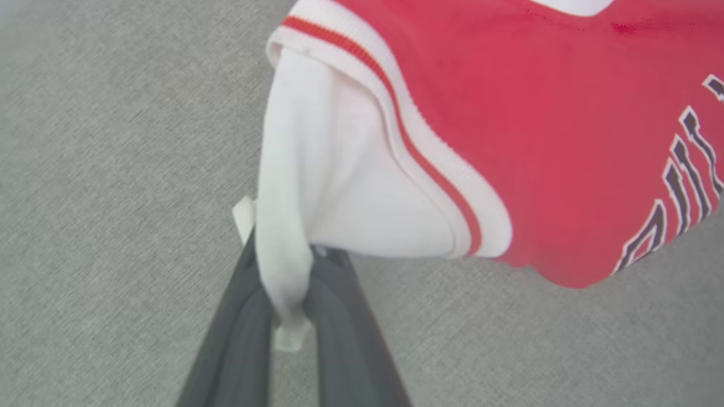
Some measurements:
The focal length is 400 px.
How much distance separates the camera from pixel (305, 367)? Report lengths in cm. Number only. 20.9
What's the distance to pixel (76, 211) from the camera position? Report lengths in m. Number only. 0.211
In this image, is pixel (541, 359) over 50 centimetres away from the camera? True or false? False
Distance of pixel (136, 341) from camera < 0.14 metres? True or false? False
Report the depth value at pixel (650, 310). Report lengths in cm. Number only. 23.5
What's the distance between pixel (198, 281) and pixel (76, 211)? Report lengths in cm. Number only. 8.6
